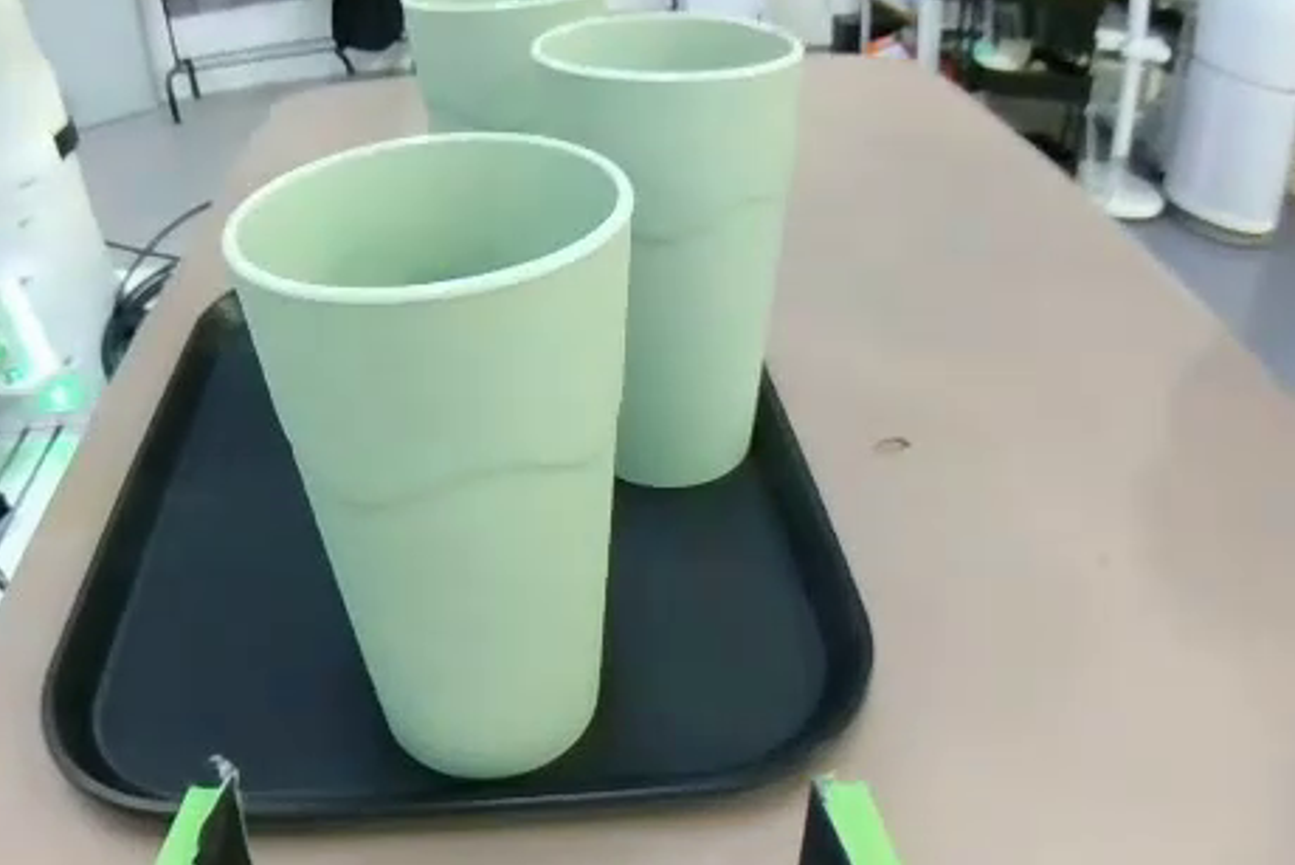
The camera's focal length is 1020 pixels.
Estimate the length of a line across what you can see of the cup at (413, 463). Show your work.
Physical size ~ 16.3 cm
Edge pixels: (398, 738), (432, 136)
Size in the image = sqrt((432 - 398)**2 + (738 - 136)**2) = 603 px
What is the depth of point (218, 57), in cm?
380.8
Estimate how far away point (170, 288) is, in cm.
55.9
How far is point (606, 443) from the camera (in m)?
0.227
